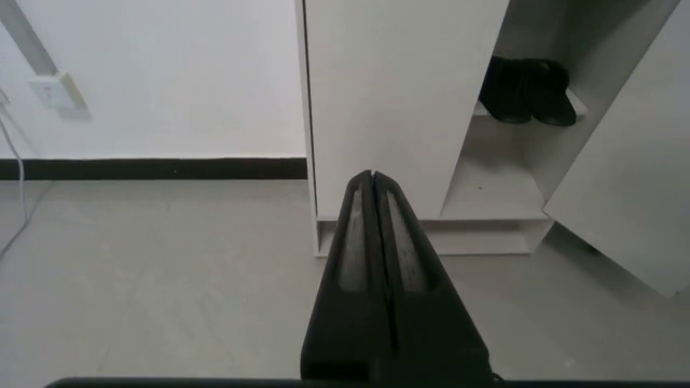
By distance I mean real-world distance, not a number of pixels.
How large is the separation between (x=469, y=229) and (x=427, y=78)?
1.403 ft

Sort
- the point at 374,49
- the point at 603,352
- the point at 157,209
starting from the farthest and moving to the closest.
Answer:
the point at 157,209
the point at 603,352
the point at 374,49

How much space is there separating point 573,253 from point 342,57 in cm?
67.4

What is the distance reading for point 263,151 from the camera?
2.772ft

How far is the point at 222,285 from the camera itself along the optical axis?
705 millimetres

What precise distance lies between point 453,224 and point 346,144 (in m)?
0.378

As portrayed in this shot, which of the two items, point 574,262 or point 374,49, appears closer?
point 374,49

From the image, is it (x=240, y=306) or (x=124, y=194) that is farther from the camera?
(x=124, y=194)

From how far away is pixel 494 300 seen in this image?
27.25 inches

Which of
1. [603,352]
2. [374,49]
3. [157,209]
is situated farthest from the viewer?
[157,209]

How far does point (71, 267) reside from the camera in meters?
0.730

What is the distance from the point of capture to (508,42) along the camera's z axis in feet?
2.212

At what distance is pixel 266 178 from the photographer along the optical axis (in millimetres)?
893

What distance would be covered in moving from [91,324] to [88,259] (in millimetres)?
156

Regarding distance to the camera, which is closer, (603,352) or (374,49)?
(374,49)

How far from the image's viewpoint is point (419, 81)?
45.4 centimetres

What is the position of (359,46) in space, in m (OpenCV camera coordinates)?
(0.022, -0.178, 0.420)

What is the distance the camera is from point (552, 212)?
65.5 cm

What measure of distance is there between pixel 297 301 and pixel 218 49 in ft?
1.660

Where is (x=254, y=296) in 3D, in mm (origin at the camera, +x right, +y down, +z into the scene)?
(-167, 194, 688)

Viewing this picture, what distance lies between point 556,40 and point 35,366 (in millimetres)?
1093

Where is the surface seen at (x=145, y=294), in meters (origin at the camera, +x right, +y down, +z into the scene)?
(-0.383, 0.192, 0.691)

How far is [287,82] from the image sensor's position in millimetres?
725
